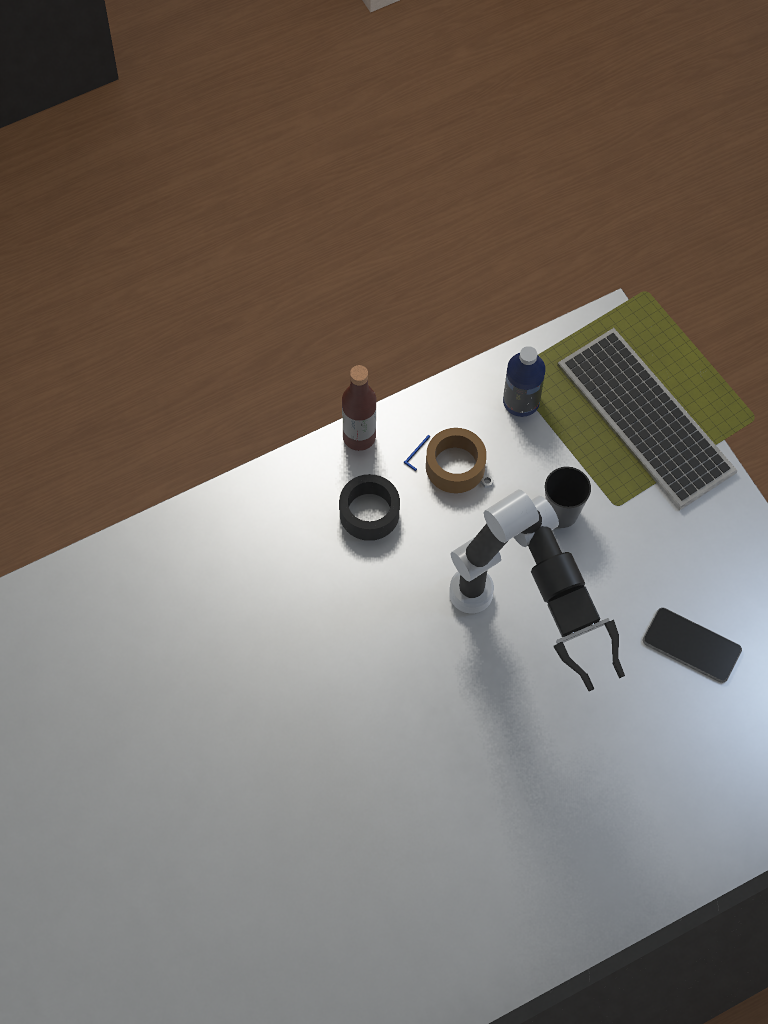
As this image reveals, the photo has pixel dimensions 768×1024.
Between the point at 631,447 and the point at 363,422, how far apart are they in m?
0.488

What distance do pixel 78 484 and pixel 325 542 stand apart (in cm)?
117.0

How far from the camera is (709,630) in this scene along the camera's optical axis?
3347mm

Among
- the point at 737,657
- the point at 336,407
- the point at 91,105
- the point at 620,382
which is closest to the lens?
the point at 737,657

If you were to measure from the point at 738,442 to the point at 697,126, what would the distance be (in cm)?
88.6

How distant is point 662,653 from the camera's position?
3.334 m

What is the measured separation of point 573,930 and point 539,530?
25.70 inches

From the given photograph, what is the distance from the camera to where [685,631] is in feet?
10.976

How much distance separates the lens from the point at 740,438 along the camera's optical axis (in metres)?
4.490

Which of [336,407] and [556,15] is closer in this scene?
[336,407]

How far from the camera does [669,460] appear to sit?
347.7 centimetres

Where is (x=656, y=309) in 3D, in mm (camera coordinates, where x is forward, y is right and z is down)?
(3627, 506, -376)

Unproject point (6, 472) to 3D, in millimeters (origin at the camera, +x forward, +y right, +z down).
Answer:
(4433, -858, -90)

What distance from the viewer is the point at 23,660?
3.319 metres

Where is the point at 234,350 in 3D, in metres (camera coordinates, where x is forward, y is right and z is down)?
(4.575, -0.351, -0.379)

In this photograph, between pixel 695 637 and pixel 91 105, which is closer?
pixel 695 637

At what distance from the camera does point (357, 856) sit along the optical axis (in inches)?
125.20

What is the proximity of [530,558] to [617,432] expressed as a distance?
0.292m

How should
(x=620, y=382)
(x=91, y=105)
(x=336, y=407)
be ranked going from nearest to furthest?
(x=620, y=382) → (x=336, y=407) → (x=91, y=105)

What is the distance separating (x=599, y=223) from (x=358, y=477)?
157.1 centimetres

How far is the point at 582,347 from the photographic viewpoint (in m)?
3.576

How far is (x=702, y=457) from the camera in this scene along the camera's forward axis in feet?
11.408
